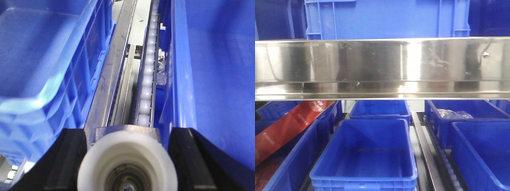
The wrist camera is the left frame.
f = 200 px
- What's the range from the camera to the valve at (127,169) (mm)? A rough figure will do. Reply in plain English.
- The range from the camera to the valve at (127,169) is 94 millimetres.
- What's the range from the camera to the roller track at (147,79) (mm)? A rough figure will do. Reply in plain English.
- The range from the camera to the roller track at (147,79) is 444 millimetres.
- What's the range from the camera to pixel (127,166) (mm)? A rough figure will do. Reply in plain English.
- The range from the camera to pixel (127,166) is 94 millimetres.
- What's the range from the camera to pixel (1,32) (mm)? A rough figure will do. Reply in plain English.
- The range from the camera to pixel (1,32) is 498 millimetres.
